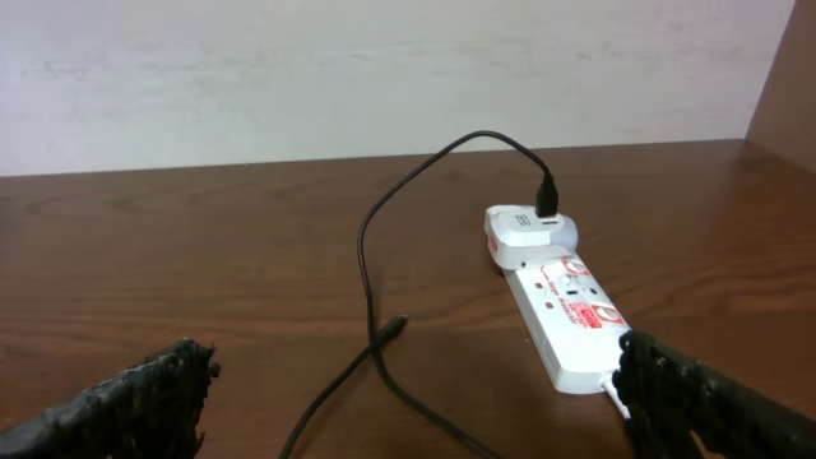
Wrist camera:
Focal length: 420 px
<question>Sorting the charger seen at x=362, y=255 and the socket seen at x=566, y=318 by pixel x in ascending order, which comes first, the socket seen at x=566, y=318 or the charger seen at x=362, y=255?</question>
<answer>The charger.</answer>
<question>Suppose the picture is mirrored left-to-right. Is the charger seen at x=362, y=255 then to the right or left of the socket seen at x=566, y=318?</question>
<answer>Right.</answer>
